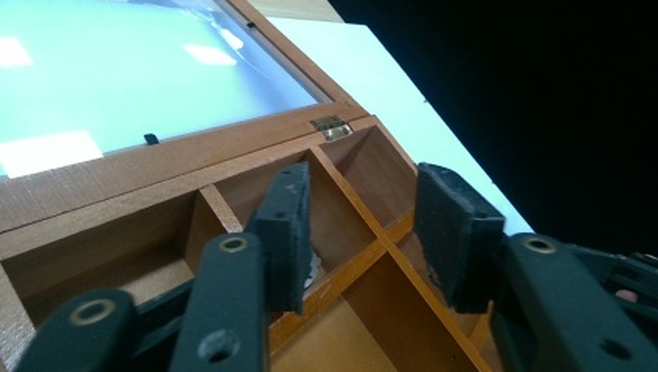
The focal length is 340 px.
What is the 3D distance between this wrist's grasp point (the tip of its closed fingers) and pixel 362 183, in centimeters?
12.4

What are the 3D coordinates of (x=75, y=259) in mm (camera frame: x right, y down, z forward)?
(-84, 24, 111)

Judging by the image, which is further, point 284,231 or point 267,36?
point 267,36

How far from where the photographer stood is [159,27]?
0.239m

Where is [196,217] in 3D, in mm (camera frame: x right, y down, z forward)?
(-53, 13, 135)

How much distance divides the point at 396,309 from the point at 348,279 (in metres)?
0.046

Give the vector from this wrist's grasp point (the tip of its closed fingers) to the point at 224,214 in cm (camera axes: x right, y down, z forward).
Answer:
(-4.9, 0.9, 1.5)

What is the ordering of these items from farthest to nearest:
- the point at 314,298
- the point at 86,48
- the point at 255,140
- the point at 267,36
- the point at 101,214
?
1. the point at 267,36
2. the point at 86,48
3. the point at 255,140
4. the point at 314,298
5. the point at 101,214

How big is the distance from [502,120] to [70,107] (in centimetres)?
98.4

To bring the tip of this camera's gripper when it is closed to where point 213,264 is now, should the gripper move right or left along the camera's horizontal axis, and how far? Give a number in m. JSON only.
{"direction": "left", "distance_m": 0.032}

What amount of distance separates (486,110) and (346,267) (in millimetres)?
948

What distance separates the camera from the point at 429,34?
0.976 m

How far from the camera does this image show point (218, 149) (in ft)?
0.473

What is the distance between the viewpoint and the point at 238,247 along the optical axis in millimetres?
72

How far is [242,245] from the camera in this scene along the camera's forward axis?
0.235ft

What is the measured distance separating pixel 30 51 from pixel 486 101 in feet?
3.217

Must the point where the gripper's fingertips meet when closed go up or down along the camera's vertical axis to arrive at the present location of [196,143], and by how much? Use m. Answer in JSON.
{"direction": "up", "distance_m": 0.020}

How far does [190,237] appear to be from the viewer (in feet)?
0.476

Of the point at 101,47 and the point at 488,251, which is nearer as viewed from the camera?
the point at 488,251

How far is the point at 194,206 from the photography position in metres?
0.133

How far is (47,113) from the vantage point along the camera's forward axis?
0.165 meters

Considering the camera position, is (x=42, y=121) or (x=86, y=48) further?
(x=86, y=48)

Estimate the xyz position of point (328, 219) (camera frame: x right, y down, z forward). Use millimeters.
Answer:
(-1, 17, 178)

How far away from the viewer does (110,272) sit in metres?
0.139

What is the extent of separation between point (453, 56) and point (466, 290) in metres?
1.006

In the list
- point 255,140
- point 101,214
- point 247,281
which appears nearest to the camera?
point 247,281

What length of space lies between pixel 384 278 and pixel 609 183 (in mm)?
947
